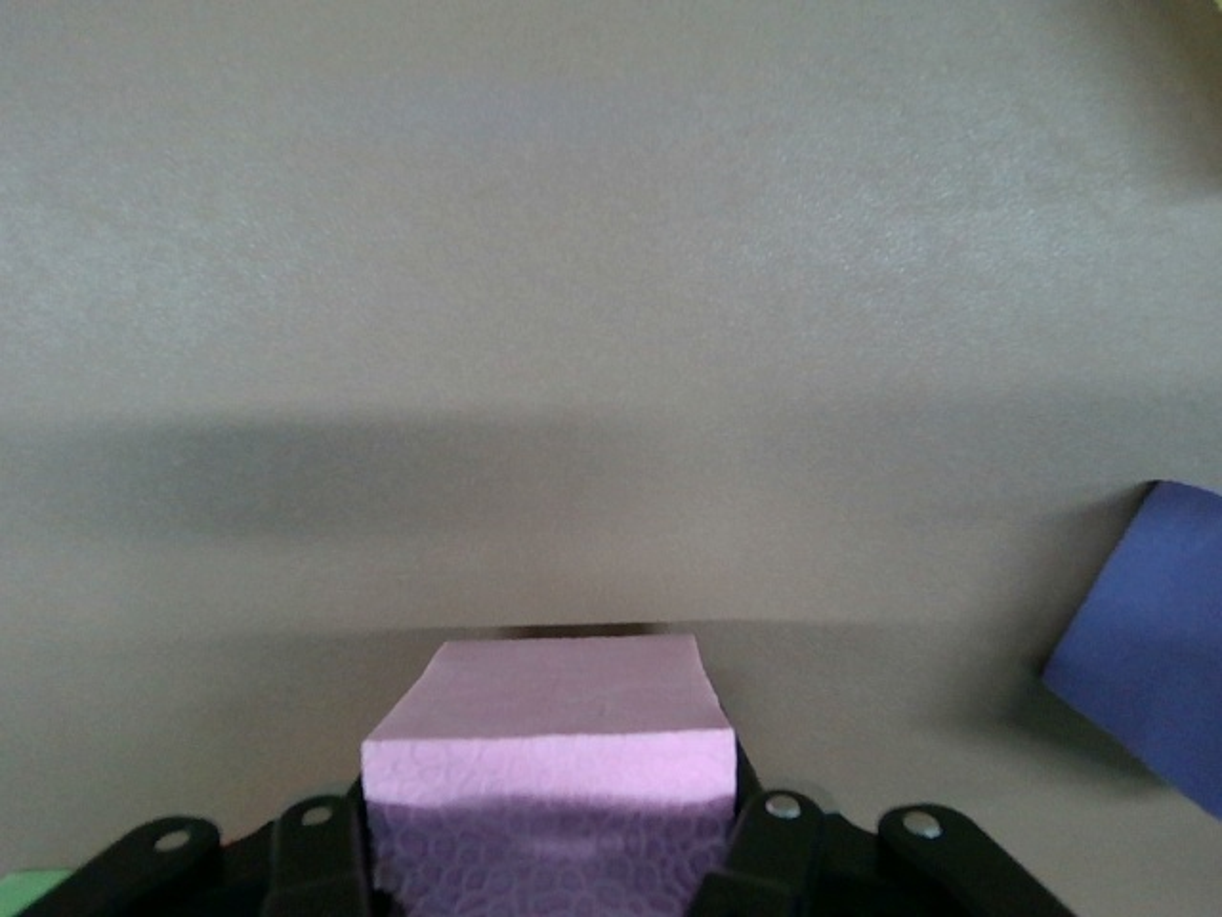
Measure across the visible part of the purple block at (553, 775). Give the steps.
Actual size ≈ 5.7 cm
Endpoints: (363, 775), (734, 775)
Size in pixels = 734 - 363 = 371 px
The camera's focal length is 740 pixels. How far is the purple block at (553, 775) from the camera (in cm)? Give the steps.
Depth = focal length · actual size / size in pixels = 740 · 5.7 / 371 = 11.4 cm
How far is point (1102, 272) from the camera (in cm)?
17.5
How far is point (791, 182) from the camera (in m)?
0.173
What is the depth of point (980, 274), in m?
0.175
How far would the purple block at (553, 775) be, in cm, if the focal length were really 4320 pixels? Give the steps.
Depth = focal length · actual size / size in pixels = 4320 · 5.7 / 371 = 66.4 cm
